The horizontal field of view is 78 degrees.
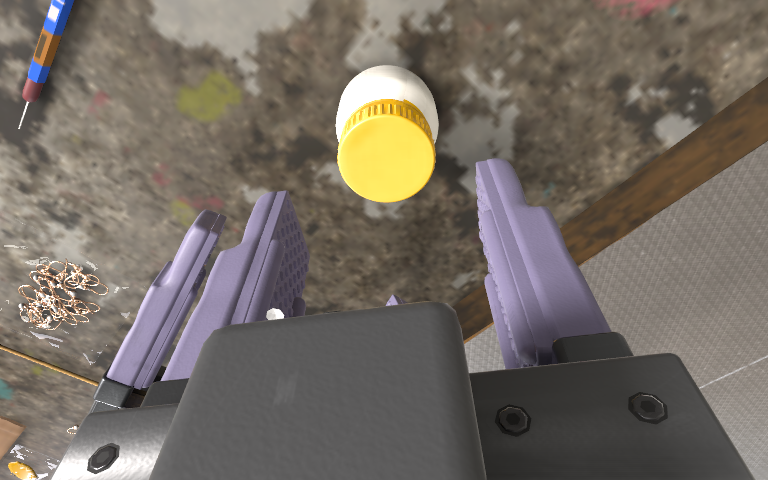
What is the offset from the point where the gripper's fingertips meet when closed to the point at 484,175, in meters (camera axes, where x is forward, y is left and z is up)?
(-0.019, -0.028, 0.009)

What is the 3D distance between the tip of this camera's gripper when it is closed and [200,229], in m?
0.075

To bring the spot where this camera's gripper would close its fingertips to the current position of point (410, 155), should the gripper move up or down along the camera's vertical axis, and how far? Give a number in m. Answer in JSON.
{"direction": "up", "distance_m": 0.024}

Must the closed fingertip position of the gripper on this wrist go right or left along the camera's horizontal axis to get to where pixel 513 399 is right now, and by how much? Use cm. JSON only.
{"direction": "right", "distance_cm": 1.7}

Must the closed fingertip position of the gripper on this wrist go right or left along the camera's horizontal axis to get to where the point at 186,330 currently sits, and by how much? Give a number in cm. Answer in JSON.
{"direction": "left", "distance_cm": 4.5}

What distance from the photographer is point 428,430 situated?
0.043 m

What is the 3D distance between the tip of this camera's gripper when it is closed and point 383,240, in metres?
0.121

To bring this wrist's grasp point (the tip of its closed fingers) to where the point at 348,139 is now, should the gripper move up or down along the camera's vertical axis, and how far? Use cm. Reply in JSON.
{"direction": "up", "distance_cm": 2.9}

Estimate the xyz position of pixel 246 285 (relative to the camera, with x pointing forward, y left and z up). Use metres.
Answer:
(0.116, 0.034, -0.011)

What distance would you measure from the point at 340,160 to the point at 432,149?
3.6cm

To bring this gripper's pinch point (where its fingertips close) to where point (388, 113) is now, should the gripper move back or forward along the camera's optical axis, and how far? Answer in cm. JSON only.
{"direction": "forward", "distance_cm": 2.0}

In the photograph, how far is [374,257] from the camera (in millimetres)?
286

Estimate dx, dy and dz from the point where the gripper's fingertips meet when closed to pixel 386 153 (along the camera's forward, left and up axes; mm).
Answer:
(29, 0, 25)

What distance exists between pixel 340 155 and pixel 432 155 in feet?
0.119

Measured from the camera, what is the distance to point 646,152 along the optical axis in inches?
9.61

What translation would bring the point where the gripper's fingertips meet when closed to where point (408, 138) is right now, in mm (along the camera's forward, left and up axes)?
(25, -8, 30)

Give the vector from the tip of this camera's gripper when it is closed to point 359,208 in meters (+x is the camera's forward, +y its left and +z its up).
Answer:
(0.107, 0.015, 0.008)

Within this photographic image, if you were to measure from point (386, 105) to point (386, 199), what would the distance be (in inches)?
1.49

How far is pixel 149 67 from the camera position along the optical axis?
0.723ft

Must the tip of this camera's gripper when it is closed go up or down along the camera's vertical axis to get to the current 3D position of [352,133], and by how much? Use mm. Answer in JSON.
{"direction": "up", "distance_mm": 31}
